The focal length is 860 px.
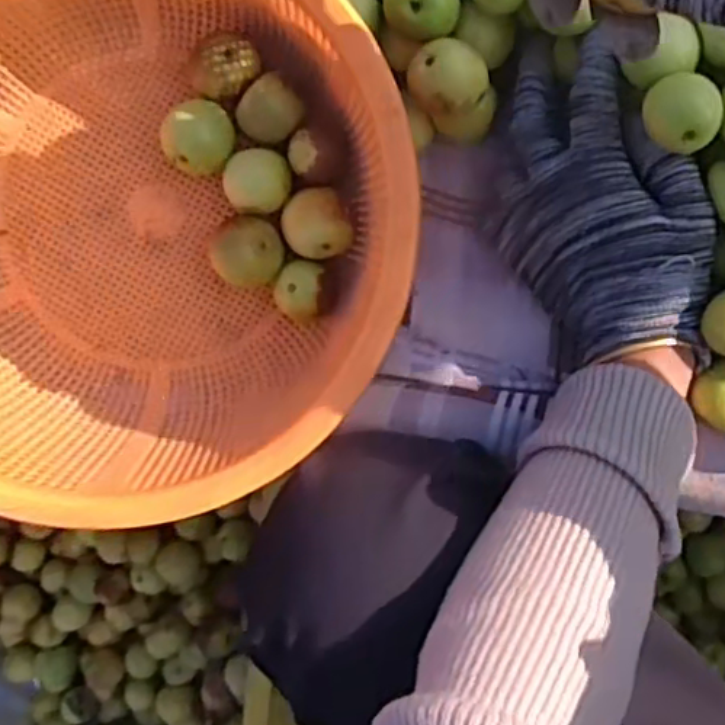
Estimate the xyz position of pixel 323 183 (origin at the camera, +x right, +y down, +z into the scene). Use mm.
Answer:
(-18, -88, 423)

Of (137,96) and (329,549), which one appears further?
(137,96)

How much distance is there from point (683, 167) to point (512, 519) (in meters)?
0.168

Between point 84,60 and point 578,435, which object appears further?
point 84,60

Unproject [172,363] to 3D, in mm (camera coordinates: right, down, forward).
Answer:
(-97, -1, 471)

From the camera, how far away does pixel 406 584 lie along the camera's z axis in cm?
34.1

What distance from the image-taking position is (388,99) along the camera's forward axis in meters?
0.350

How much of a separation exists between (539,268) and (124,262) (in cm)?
21.6

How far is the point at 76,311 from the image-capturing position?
1.549ft

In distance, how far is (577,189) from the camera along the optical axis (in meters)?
0.364

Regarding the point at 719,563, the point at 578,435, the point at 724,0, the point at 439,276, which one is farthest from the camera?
the point at 719,563

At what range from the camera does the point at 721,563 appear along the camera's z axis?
650mm

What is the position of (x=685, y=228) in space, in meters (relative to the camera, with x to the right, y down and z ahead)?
(0.141, -0.058, 0.357)

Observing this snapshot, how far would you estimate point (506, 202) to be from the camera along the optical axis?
39.9 cm

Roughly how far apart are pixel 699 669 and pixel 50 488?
326 mm

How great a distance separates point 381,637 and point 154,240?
23.6 cm

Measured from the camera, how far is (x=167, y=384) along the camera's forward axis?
471mm

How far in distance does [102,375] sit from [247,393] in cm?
7.8

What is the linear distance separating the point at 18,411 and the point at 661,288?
0.312 meters

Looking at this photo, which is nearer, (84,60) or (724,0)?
(724,0)

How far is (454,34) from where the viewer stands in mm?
383

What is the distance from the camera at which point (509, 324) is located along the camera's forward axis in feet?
1.429

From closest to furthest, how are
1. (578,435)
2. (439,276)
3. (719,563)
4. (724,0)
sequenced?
1. (724,0)
2. (578,435)
3. (439,276)
4. (719,563)
